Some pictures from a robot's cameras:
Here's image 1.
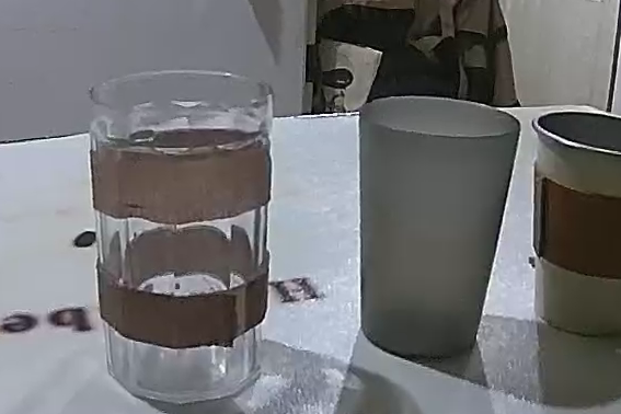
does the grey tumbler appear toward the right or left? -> right
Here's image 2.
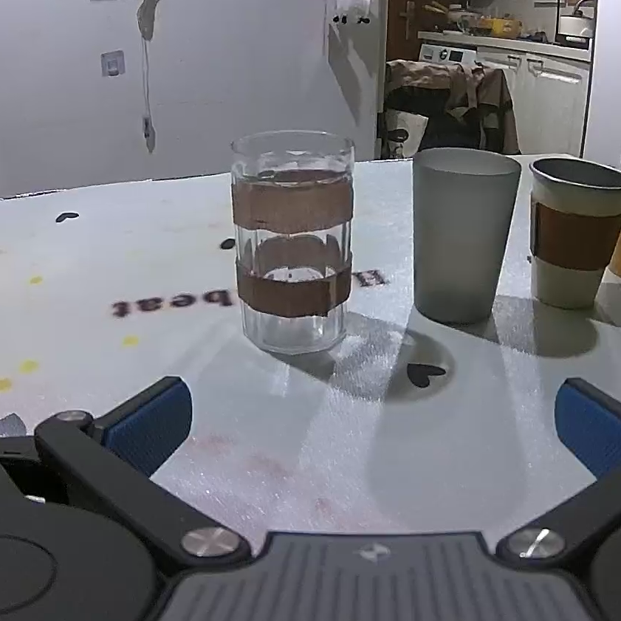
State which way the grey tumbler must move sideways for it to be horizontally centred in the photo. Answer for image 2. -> left
